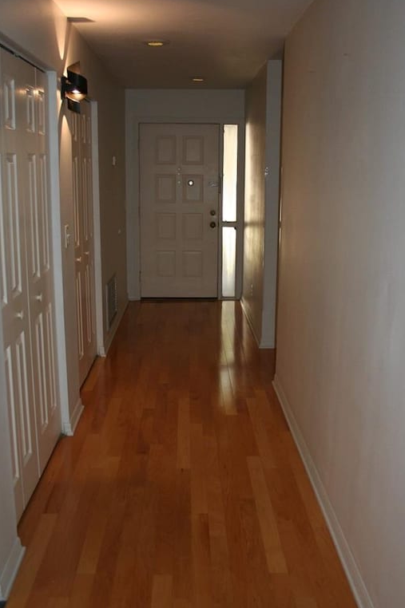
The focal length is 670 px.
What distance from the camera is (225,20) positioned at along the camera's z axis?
3.96m

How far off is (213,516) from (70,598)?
2.67 feet

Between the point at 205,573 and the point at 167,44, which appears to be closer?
the point at 205,573

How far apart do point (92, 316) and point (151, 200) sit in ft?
9.40

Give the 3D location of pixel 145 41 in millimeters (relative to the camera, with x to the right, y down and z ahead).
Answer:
(-390, -1812, 4657)

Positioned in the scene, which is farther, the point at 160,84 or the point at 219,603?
the point at 160,84

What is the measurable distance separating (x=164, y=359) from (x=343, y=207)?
119 inches

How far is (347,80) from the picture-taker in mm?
2778

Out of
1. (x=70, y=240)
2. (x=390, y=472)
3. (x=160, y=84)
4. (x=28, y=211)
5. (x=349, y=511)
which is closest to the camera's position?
(x=390, y=472)

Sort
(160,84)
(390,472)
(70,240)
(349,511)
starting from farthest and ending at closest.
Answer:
(160,84), (70,240), (349,511), (390,472)

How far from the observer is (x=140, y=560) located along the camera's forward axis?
2.75 metres

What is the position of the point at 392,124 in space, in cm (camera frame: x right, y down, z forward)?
(60, -57, 213)

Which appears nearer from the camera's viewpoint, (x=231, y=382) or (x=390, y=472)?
(x=390, y=472)

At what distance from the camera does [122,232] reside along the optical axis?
290 inches

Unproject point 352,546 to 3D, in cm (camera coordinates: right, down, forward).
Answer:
(58, 94, 259)

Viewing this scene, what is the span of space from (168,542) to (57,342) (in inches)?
57.8

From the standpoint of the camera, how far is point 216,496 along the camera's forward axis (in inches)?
129

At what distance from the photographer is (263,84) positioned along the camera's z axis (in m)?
5.82

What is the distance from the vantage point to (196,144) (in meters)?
7.78

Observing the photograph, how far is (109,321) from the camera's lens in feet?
20.0

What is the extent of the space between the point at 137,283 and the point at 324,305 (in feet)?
16.6

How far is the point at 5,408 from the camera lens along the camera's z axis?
2612mm

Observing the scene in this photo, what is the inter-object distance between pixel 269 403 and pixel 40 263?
6.28ft
